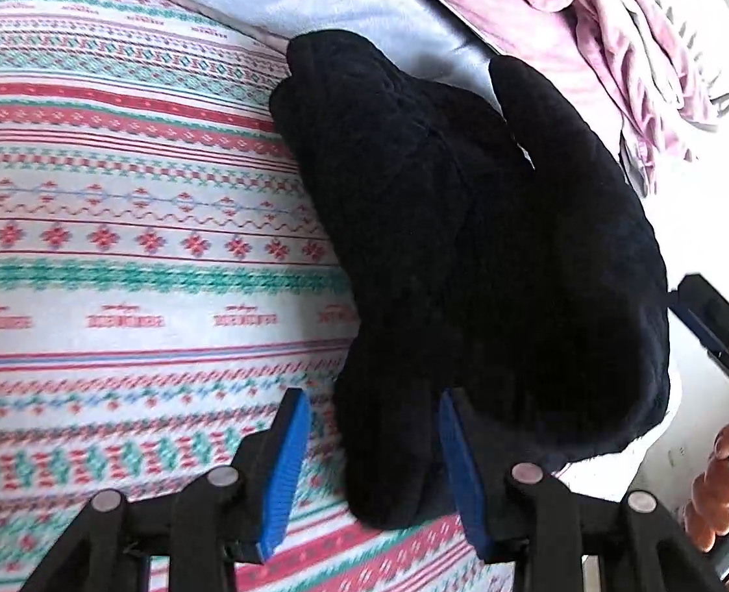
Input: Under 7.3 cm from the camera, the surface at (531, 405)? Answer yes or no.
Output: No
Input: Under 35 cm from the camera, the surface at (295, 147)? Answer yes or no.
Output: Yes
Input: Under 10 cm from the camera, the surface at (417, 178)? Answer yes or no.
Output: No
